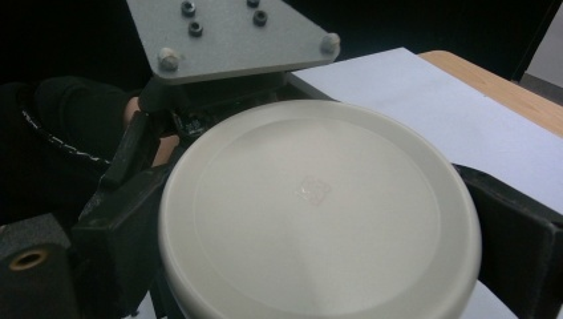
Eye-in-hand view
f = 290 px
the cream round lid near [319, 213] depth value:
7.1 centimetres
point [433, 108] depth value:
40.8 centimetres
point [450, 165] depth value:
7.8 centimetres
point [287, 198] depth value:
7.3 centimetres
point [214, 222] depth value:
6.9 centimetres
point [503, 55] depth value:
109.7 centimetres
